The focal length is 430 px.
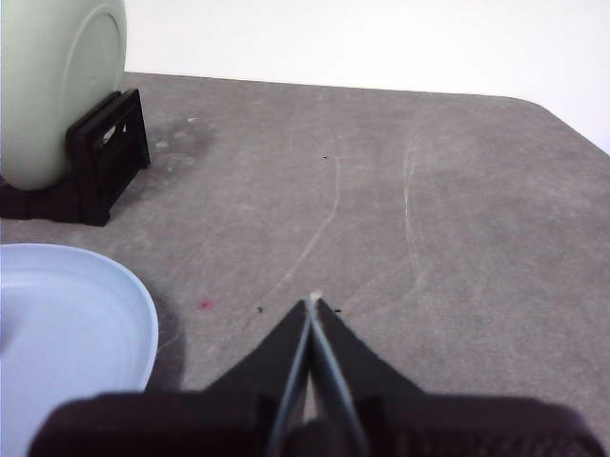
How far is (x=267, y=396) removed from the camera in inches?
2.60

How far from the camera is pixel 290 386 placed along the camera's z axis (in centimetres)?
8.4

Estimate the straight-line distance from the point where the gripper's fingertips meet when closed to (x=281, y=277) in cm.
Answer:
18.3

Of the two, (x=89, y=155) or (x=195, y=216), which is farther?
(x=195, y=216)

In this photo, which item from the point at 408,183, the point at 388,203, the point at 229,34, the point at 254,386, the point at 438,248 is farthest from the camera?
the point at 229,34

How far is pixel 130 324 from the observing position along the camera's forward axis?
25.5 cm

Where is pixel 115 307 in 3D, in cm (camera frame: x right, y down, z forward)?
(-12.1, 5.0, 26.6)

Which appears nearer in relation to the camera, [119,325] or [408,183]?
[119,325]

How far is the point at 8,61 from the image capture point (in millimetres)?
251

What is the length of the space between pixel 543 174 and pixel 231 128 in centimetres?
37.5

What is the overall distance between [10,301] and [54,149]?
0.109 metres

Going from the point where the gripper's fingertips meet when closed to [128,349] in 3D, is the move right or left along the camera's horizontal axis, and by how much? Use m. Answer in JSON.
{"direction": "left", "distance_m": 0.105}

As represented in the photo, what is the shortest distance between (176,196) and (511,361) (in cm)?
30.2

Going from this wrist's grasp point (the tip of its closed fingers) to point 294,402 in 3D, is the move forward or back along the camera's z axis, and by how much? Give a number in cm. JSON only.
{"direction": "back", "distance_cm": 3.9}

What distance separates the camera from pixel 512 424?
5.3cm

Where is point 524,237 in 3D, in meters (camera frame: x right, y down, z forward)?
(0.188, 0.009, 0.382)

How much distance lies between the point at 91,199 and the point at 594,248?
42.3 cm

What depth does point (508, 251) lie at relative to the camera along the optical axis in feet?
1.188

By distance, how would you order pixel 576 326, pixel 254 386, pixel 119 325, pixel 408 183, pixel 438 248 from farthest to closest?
pixel 408 183, pixel 438 248, pixel 576 326, pixel 119 325, pixel 254 386

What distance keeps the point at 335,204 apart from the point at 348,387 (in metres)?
0.330

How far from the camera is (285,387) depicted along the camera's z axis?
3.17 inches

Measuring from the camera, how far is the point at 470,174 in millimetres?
481

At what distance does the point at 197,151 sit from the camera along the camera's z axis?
0.477 m

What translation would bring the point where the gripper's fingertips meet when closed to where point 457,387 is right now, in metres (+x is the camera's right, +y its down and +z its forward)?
(0.083, 0.066, 0.114)

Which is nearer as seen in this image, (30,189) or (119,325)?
(119,325)

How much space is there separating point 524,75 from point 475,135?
22.4 centimetres

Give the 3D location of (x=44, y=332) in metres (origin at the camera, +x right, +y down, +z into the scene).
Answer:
(-0.160, 0.063, 0.257)
